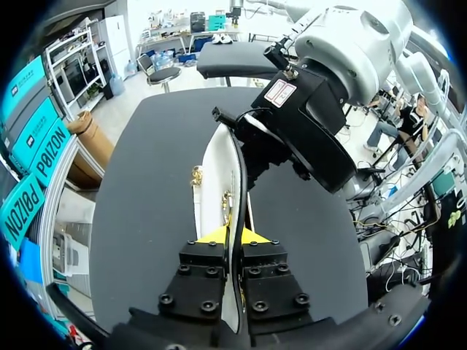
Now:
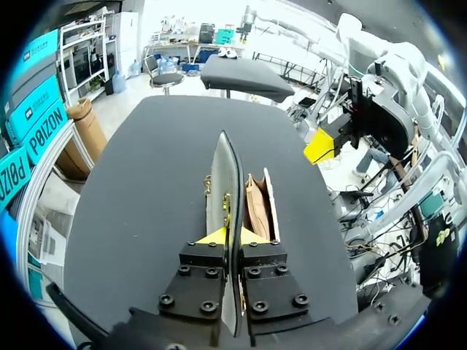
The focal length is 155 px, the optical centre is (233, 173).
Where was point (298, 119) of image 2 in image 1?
hidden
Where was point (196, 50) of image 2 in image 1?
[190, 40]
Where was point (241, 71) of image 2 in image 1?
[237, 56]
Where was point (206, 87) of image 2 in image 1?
[205, 77]
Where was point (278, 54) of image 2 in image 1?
[274, 33]
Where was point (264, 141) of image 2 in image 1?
hidden
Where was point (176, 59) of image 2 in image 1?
[171, 52]
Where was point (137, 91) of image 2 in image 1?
[136, 90]
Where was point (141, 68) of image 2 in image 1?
[137, 67]
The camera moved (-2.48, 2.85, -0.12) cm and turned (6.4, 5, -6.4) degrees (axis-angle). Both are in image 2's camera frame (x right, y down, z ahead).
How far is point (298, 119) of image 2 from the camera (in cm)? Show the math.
Match in image 1: hidden, so can't triangulate
Estimated depth ≈ 199.3 cm
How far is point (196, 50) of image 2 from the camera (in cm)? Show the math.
Match in image 1: (190, 40)
Lens distortion: too large to triangulate
Estimated depth ≈ 337.5 cm
